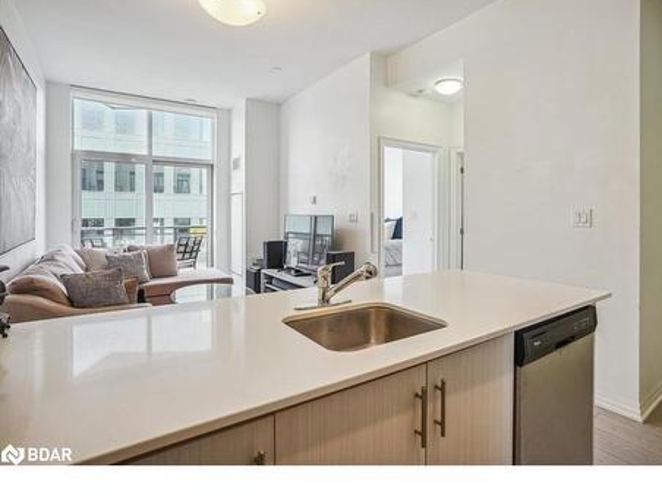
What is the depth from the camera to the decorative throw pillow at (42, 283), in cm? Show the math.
Edges: (7, 288), (69, 300)
Physical size across the line of sight ≈ 39.3 cm
Apparent size = sqrt((69 - 7)^2 + (300 - 288)^2) = 63 px
Focal length ≈ 380 px
Distance = focal length * physical size / apparent size = 380 * 39.3 / 63 = 237.0 cm
